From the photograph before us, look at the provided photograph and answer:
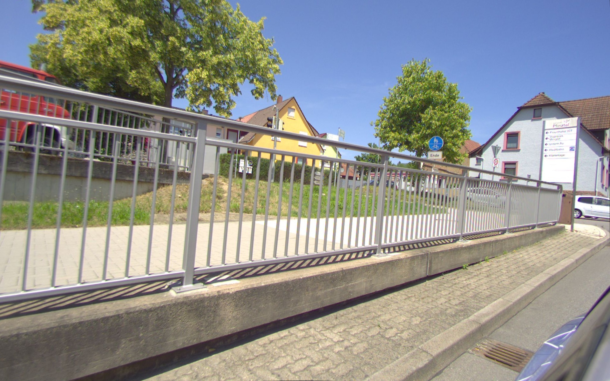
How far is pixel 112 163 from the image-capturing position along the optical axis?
708 inches

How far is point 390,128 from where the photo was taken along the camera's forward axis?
19.4 m

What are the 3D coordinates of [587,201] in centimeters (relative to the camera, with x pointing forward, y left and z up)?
(1947, -1768, -89)

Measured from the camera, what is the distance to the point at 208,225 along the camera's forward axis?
579 cm

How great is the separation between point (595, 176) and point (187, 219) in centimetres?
3305

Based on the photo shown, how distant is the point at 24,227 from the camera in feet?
14.8

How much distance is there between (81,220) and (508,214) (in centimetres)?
844

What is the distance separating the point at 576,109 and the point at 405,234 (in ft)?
114

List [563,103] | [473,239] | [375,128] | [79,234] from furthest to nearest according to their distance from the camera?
1. [563,103]
2. [375,128]
3. [473,239]
4. [79,234]

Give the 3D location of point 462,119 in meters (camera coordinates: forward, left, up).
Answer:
(16.96, -8.67, 3.47)

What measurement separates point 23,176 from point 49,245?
286cm

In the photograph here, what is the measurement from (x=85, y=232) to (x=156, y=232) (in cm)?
93

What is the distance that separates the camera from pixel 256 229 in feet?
18.8

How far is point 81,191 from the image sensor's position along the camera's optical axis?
639 cm

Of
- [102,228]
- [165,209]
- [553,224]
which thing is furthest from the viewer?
[553,224]

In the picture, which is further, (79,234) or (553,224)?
(553,224)

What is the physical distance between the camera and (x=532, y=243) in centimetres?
768

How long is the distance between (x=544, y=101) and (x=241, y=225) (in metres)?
33.7

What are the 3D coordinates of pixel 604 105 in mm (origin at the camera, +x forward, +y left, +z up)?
(28433, -27321, 7075)

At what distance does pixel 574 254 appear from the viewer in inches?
266

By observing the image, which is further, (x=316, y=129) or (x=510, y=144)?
(x=316, y=129)

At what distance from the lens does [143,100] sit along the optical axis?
211cm

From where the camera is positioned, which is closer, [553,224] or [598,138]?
[553,224]
